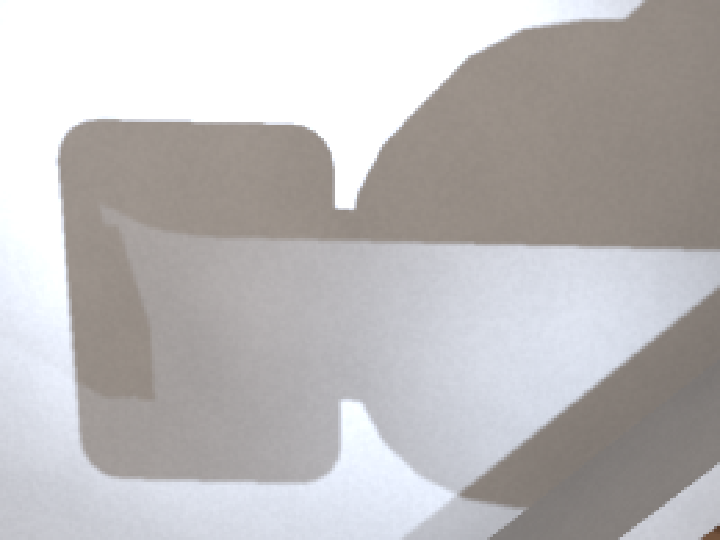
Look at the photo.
Euclidean the surface at column 178, row 189–the surface at column 422, row 95: 33 mm
sensor-to-surface at column 209, row 275 distance: 183 mm
the surface at column 275, row 200 z distance from camera: 179 mm
measured depth of the surface at column 178, row 189: 180 mm
the surface at column 643, row 278 depth from viewpoint: 178 mm
the surface at column 422, row 95 z distance from camera: 173 mm
